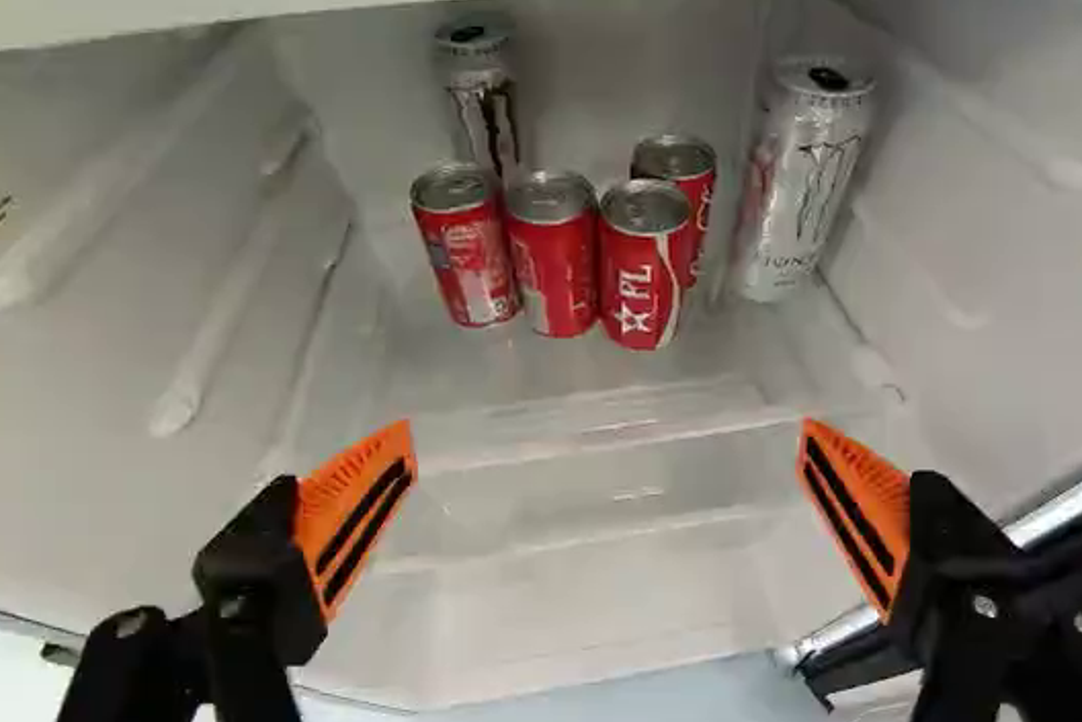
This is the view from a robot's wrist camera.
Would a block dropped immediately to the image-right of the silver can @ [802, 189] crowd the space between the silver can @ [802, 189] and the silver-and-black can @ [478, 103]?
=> no
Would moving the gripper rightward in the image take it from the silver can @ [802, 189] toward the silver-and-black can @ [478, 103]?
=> no
